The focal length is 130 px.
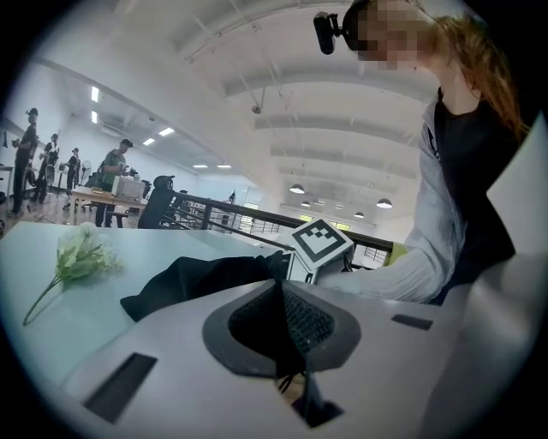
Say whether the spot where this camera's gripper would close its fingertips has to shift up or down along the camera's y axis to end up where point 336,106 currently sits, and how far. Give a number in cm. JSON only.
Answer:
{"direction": "up", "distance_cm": 261.8}

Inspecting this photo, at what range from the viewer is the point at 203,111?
6.677ft

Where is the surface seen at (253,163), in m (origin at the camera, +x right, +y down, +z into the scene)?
(-0.698, -1.868, 4.173)

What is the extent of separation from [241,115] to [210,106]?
3.625 feet

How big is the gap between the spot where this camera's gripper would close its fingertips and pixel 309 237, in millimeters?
71

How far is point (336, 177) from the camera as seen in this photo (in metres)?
5.006

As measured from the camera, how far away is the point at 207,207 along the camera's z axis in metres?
1.297

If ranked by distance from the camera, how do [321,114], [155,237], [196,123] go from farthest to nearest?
[321,114] → [196,123] → [155,237]

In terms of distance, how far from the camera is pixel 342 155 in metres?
3.961

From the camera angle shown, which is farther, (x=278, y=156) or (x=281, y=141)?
(x=278, y=156)

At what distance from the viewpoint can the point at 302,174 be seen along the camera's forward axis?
5.673 metres

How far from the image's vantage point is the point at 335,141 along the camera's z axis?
339.1cm

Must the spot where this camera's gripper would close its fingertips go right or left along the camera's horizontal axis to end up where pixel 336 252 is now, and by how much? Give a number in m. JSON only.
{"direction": "right", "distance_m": 0.064}

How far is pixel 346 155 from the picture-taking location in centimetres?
388.0

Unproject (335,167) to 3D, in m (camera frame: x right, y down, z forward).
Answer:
(2.339, -1.943, 4.514)

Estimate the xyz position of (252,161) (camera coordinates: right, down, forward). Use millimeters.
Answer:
(-742, -1890, 4079)

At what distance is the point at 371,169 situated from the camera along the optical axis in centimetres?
381.8

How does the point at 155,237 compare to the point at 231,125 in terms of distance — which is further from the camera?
the point at 231,125

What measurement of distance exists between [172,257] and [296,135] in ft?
14.365

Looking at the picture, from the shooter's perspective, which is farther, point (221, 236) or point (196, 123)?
point (196, 123)

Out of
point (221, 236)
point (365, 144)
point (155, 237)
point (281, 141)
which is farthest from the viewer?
point (281, 141)

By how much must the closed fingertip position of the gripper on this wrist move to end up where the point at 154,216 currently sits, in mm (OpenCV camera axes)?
(-1111, -68, 827)

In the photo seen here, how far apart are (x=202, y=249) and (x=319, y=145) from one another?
4549 millimetres

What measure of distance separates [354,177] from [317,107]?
3253mm

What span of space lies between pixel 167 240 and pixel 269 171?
17.124ft

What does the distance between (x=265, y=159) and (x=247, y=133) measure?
1.404 m

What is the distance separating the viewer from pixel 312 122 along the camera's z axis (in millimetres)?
2929
